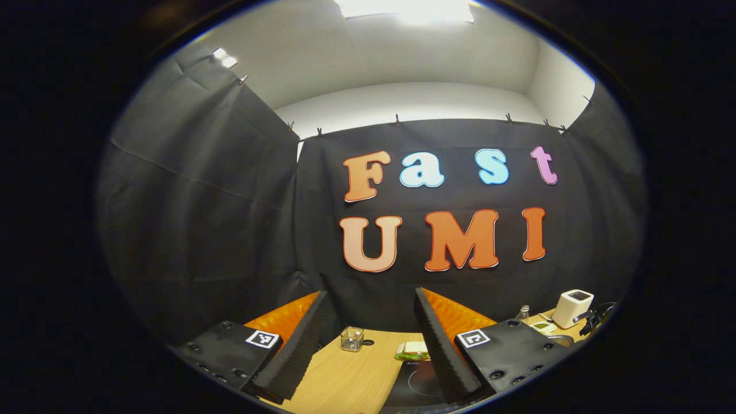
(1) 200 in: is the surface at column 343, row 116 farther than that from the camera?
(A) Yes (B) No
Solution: B
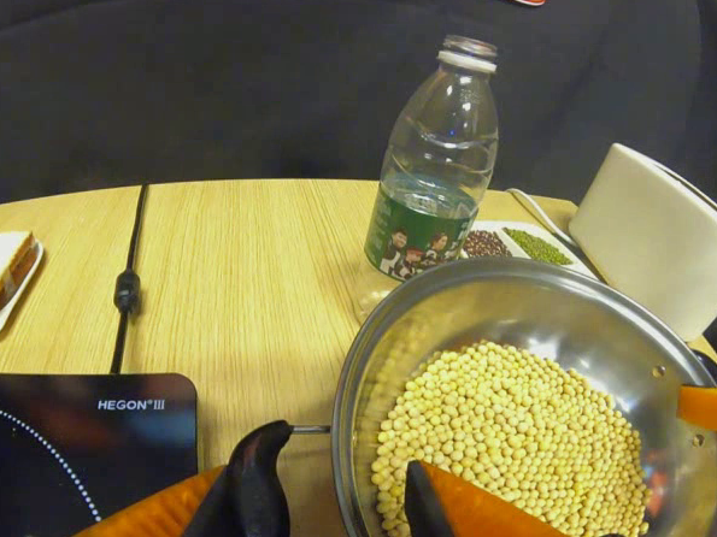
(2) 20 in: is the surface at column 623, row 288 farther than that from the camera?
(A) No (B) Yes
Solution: A
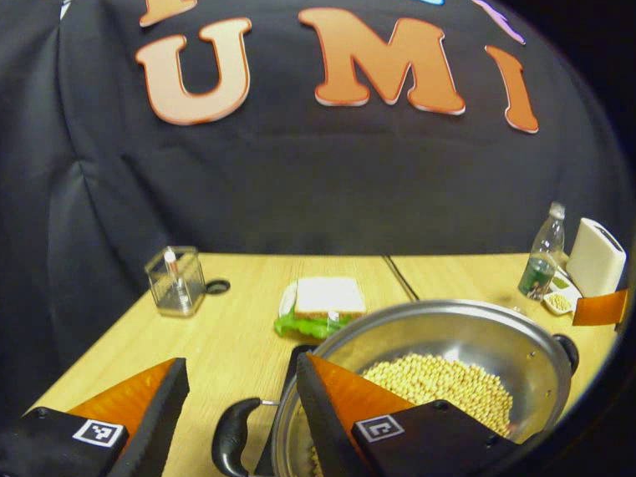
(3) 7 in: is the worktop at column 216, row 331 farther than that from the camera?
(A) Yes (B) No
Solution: A
